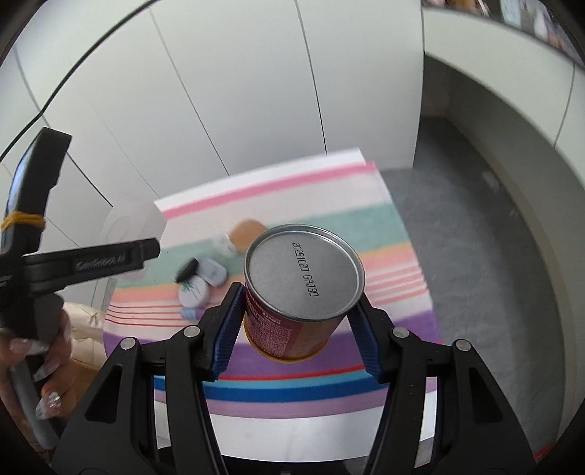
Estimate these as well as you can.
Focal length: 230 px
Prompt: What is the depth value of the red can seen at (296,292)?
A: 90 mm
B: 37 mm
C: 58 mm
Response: A: 90 mm

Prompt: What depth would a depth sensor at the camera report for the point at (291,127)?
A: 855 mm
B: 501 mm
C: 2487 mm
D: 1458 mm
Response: A: 855 mm

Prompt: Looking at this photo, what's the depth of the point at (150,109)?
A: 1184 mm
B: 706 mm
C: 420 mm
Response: B: 706 mm

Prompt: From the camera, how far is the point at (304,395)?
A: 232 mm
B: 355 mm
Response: A: 232 mm

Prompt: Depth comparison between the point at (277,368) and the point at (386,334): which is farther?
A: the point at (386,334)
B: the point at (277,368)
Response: B: the point at (277,368)

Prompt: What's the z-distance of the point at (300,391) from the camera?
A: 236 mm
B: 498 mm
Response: A: 236 mm

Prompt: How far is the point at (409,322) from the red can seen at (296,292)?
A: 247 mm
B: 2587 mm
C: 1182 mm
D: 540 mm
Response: A: 247 mm

